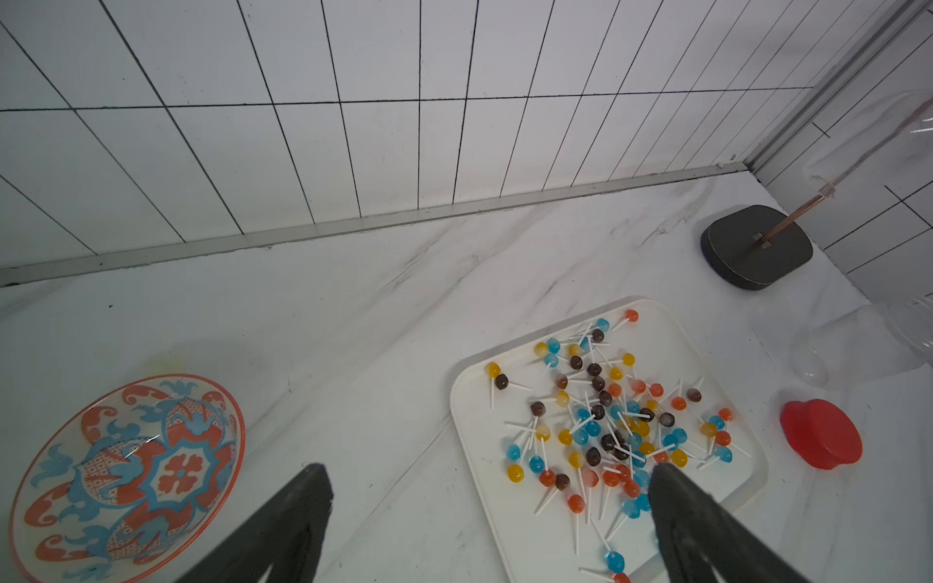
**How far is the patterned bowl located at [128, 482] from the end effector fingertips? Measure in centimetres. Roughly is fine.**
30

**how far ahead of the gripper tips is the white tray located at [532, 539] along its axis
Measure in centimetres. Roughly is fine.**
10

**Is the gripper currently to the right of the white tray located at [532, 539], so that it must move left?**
Nope

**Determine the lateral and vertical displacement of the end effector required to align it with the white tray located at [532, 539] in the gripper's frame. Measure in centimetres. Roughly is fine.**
right: 4 / down: 22

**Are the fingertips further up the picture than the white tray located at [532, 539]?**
Yep

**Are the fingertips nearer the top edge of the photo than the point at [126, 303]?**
Nope

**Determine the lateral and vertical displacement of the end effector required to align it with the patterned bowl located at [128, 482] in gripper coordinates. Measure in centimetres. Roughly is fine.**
left: 26 / down: 13

